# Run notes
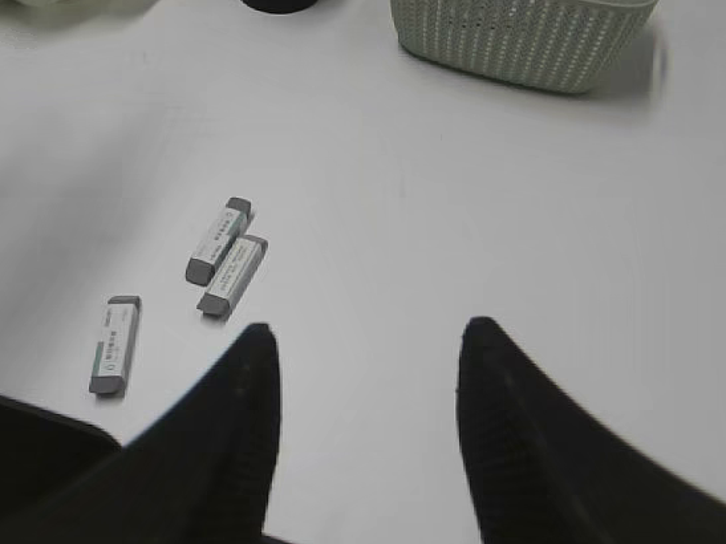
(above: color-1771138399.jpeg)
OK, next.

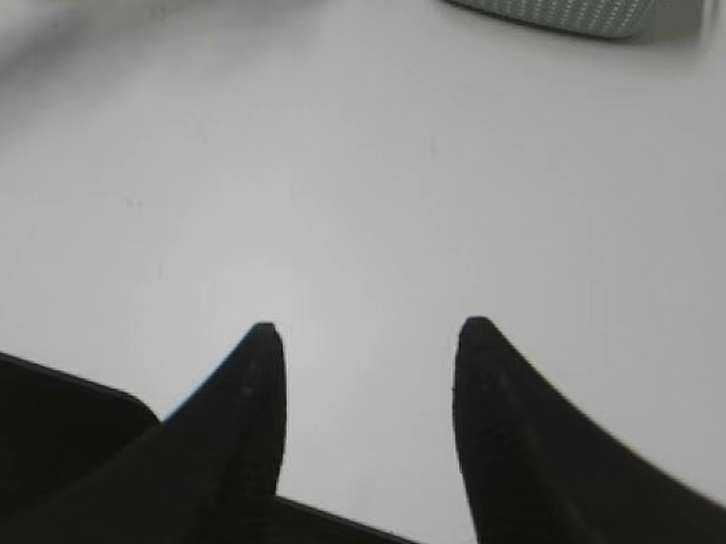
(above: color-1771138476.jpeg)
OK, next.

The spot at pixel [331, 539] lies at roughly 12 inches from the camera.
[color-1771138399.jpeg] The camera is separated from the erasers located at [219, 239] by 15 inches.
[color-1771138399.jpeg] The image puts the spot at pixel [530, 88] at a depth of 19 inches.
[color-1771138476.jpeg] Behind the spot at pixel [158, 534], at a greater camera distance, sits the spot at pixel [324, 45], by 15 inches.
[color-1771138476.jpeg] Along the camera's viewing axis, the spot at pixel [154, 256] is 15 inches out.
